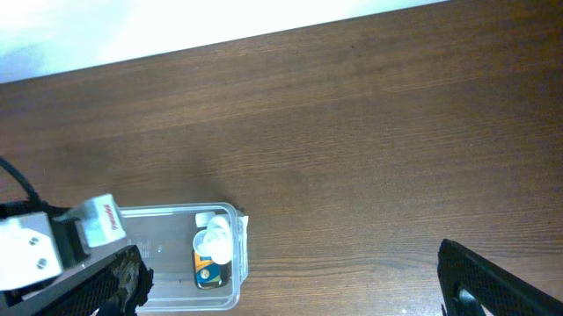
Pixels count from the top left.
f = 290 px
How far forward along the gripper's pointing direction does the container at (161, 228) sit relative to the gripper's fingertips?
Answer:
31.4 centimeters
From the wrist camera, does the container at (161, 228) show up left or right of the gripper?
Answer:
Left
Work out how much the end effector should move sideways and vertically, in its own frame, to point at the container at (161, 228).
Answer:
Left by 20.1 centimeters; down by 23.9 centimeters
